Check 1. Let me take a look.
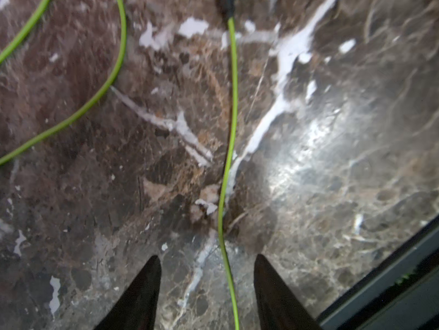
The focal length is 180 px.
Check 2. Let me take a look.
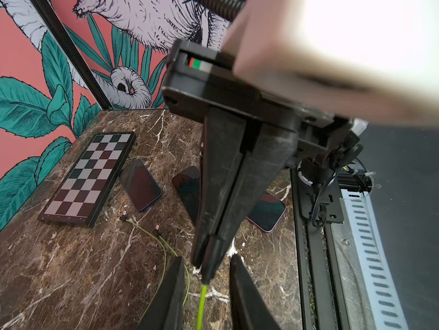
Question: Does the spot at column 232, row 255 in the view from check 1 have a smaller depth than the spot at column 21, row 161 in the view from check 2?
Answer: Yes.

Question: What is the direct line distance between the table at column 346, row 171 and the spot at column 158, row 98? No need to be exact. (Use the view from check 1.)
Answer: 11 centimeters.

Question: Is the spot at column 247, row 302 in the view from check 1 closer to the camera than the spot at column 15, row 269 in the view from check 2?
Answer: Yes.

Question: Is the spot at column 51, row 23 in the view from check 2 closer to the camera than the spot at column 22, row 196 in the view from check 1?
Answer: No.

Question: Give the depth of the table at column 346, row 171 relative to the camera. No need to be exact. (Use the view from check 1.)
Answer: 11 centimeters.

